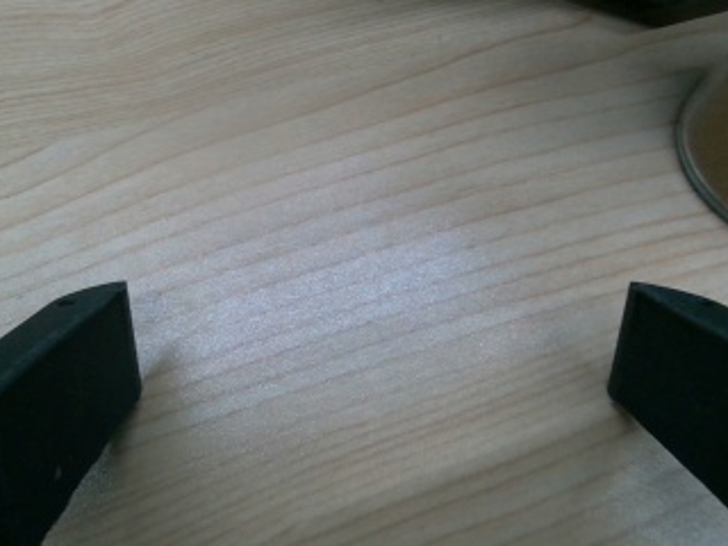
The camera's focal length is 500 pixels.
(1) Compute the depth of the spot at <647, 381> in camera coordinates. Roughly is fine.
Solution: 0.10 m
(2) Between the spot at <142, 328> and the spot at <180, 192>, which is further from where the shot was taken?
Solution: the spot at <180, 192>
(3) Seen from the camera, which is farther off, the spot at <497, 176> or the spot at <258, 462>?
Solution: the spot at <497, 176>
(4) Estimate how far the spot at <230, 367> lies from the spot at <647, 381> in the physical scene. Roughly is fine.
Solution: 0.10 m
